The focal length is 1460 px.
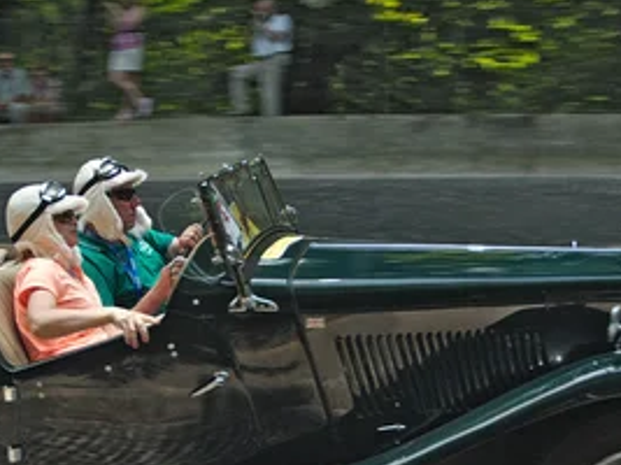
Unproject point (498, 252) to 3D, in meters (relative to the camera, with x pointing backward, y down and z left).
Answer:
(-5.47, 0.07, -0.70)

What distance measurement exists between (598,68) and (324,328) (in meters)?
15.1

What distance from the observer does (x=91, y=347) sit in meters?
5.10

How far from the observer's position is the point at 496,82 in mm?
19582

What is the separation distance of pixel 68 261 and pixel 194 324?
0.66 metres

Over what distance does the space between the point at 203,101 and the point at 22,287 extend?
15.0 metres

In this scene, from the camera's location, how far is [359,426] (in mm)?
5066

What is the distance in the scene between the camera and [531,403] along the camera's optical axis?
4.69 m

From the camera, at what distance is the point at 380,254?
5.49 meters

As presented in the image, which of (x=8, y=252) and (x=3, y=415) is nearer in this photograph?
(x=3, y=415)

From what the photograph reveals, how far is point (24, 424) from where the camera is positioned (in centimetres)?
515

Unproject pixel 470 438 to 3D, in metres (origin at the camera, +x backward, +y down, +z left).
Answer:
(-4.74, 0.67, -0.52)

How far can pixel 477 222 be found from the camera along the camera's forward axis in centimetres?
1381

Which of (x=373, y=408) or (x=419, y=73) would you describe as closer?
(x=373, y=408)

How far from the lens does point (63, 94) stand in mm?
20314

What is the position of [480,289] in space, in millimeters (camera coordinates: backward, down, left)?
(-5013, 195, -579)

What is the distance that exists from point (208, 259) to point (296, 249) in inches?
21.4

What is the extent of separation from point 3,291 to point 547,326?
80.5 inches

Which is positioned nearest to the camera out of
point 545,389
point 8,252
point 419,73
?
point 545,389

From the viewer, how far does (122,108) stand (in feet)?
66.6

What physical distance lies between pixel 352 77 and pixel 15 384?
599 inches

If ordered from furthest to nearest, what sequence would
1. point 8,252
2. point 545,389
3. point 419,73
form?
point 419,73 → point 8,252 → point 545,389

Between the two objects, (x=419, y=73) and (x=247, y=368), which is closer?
(x=247, y=368)
